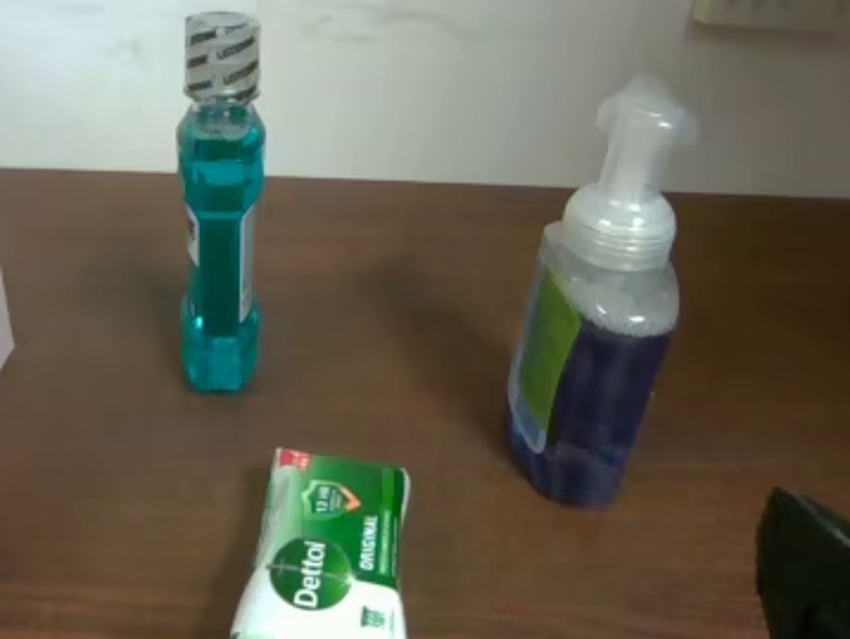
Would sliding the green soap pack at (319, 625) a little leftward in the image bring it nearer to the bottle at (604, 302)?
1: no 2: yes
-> 1
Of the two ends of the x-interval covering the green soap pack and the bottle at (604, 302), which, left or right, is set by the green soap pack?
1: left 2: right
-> 1
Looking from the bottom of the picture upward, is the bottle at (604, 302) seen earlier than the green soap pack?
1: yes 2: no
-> 2
